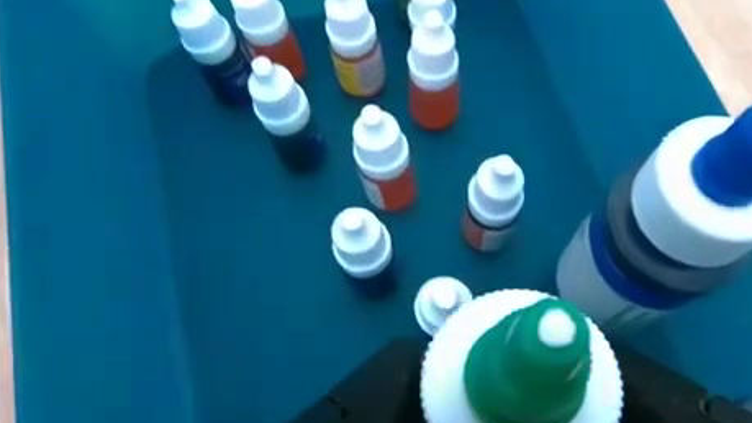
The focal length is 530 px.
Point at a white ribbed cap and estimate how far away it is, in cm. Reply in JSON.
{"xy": [495, 187], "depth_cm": 15.9}
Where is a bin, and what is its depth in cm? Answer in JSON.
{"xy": [192, 320], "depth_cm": 19.3}
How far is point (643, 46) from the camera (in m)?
0.165
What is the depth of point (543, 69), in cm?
22.8
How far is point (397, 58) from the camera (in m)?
0.229
